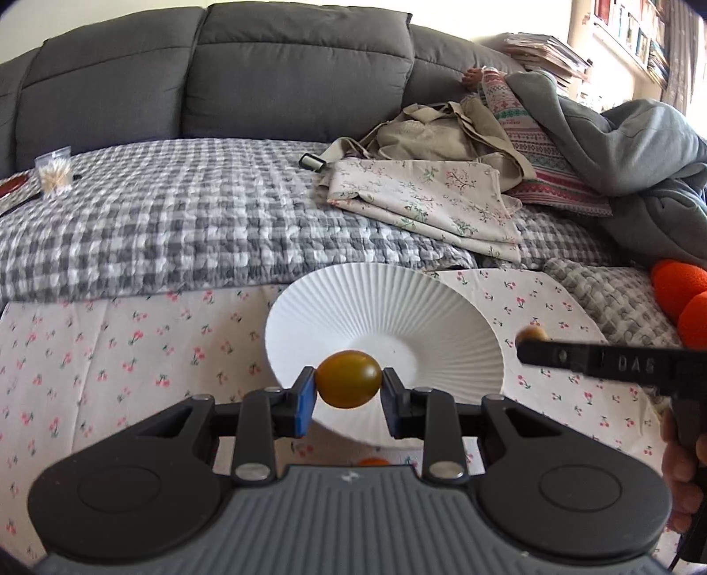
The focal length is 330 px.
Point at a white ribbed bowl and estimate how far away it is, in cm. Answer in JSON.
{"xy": [389, 301], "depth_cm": 34.8}
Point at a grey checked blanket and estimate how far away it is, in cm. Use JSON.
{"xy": [176, 230], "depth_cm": 34.4}
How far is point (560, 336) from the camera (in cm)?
35.5
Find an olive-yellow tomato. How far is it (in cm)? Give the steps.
Pixel: (348, 379)
Edges: (348, 350), (348, 409)
Apparent span = 409 - 350 = 59 px
Actual span ≈ 2.7 cm
Distance = focal length * actual span / apparent span = 330 * 2.7 / 59 = 15.1 cm
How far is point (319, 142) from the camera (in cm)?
74.0
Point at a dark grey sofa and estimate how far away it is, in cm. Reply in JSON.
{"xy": [287, 66], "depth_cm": 65.4}
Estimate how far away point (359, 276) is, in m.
0.353
